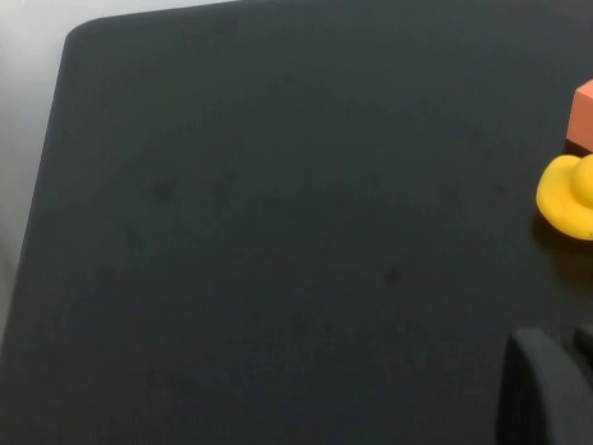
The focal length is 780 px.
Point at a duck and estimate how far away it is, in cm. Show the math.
Position in the image: (585, 197)
Endpoints: (584, 157), (584, 238)
Span in pixels = 238 - 157 = 81 px
Real span ≈ 4.5 cm
Distance from the camera = focal length × real span / span in pixels = 780 × 4.5 / 81 = 43.3 cm
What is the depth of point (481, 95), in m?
0.565
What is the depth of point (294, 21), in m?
0.681
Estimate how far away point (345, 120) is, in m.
0.555
